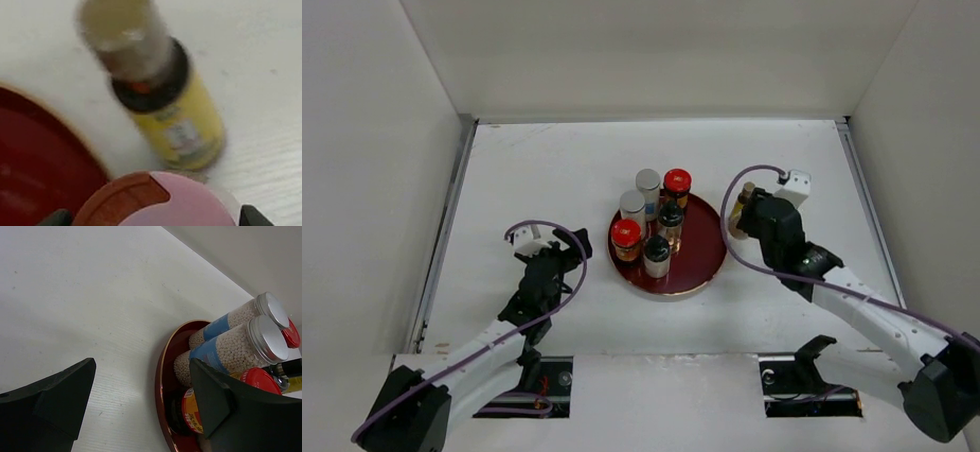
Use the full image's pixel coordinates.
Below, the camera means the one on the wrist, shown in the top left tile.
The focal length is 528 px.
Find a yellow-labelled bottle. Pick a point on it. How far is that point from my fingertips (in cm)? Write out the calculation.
Where the fingertips would meet: at (155, 220), depth ≈ 14.9 cm
Yellow-labelled bottle: at (151, 80), depth ≈ 20.7 cm
Ahead = object depth - fingertip depth = 20.7 - 14.9 = 5.8 cm
Right of the fingertips ≈ -0.4 cm
Down from the fingertips ≈ -4.7 cm
Straight-line distance = √(ahead² + right² + down²) = √(5.8² + (-0.4)² + (-4.7)²) = 7.5 cm
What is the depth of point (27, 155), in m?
0.340
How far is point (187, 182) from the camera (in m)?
0.140
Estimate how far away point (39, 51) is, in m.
0.363
